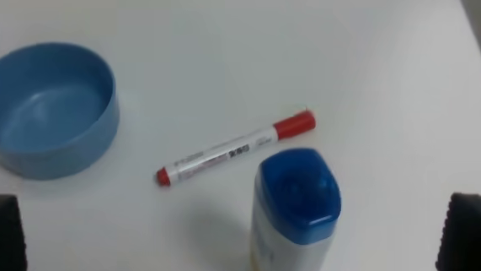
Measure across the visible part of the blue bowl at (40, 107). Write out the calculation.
True size ≈ 11.4 cm
Opposite edges: (32, 44), (54, 178)
Apparent size = sqrt((54 - 32)^2 + (178 - 44)^2) = 136 px
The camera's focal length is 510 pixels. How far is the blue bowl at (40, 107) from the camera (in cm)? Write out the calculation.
Depth = focal length * true size / apparent size = 510 * 11.4 / 136 = 42.8 cm
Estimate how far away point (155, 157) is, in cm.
41.4
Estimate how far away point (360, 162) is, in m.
0.413
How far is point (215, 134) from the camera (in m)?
0.430
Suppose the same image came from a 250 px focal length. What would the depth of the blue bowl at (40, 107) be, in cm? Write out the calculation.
Depth = focal length * true size / apparent size = 250 * 11.4 / 136 = 21.0 cm
